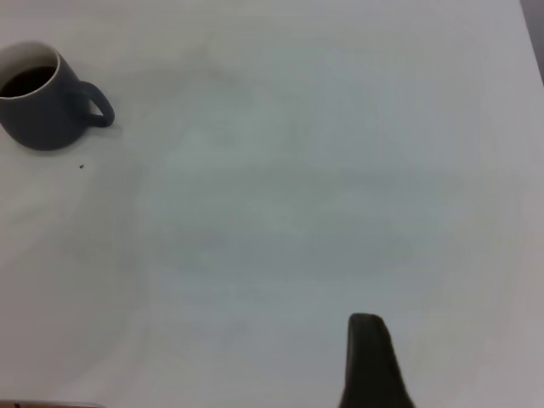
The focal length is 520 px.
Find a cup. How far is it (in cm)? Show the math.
Pixel: (46, 114)
Edges: (57, 51), (57, 148)
Apparent size = 148 - 51 = 97 px
Real size ~ 10.0 cm
Distance from the camera = focal length * real size / apparent size = 520 * 10.0 / 97 = 53.6 cm
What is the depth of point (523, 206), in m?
0.520
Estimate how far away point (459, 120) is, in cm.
56.8
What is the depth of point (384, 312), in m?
0.470
